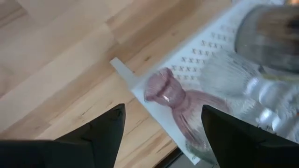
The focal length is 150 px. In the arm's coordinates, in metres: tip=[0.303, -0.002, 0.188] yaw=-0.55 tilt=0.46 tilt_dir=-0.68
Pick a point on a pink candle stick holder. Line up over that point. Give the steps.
Pink candle stick holder: pixel (175, 100)
Going straight down, the gripper lands at: (107, 54)
Offset right in the picture ~ 0.040 m
Offset up in the picture ~ -0.023 m
Picture right, in the arm's axes = (cos(yaw), sin(yaw)) = (cos(-0.55), sin(-0.55)) = (0.853, -0.523)
Picture up, in the arm's axes = (-sin(yaw), cos(yaw)) = (0.523, 0.853)
Move = offset right * picture right + offset up * picture up = 0.040 * (0.853, -0.523) + (-0.023) * (0.523, 0.853) = (0.022, -0.041) m
Goal = tip + move = (0.303, -0.002) + (0.022, -0.041) = (0.325, -0.043) m
Distance to move = sqrt(0.022**2 + (-0.041)**2) = 0.047 m
Lined up before moving (within 0.02 m)? 0.047 >= 0.02, so no
